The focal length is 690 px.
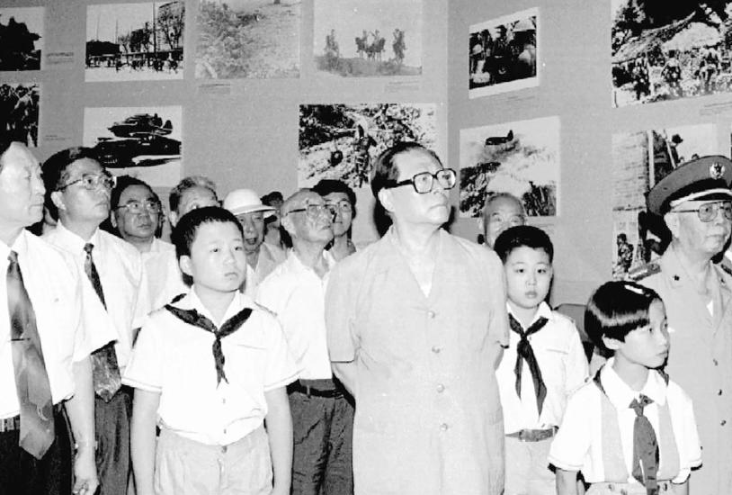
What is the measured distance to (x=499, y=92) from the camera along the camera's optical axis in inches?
200

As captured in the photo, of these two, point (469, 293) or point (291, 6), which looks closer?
point (469, 293)

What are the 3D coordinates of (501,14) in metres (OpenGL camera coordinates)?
(1.00, 1.71, -5.03)

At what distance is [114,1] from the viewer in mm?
5897

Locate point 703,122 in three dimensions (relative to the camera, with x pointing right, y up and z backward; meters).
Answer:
(1.96, 0.72, -3.96)

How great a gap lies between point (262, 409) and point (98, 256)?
138 centimetres

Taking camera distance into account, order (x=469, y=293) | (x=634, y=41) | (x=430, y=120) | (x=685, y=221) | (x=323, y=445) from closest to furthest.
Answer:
(x=469, y=293)
(x=685, y=221)
(x=323, y=445)
(x=634, y=41)
(x=430, y=120)

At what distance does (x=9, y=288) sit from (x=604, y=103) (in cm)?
359

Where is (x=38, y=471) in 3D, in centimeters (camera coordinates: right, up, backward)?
(-112, -77, -239)

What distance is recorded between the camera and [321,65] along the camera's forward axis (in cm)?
560

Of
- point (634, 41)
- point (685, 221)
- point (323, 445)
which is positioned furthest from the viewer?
point (634, 41)

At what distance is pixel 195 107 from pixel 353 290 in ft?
12.7

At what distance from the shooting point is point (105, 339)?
278 centimetres

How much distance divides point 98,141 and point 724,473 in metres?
5.26

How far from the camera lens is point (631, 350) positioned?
2.48 metres

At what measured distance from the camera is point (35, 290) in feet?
8.22

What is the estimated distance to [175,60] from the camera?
5795 millimetres

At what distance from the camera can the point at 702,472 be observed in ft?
8.98

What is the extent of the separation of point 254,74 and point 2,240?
11.7ft

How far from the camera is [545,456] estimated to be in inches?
111

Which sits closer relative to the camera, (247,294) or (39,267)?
(39,267)

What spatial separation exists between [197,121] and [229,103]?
12.5 inches
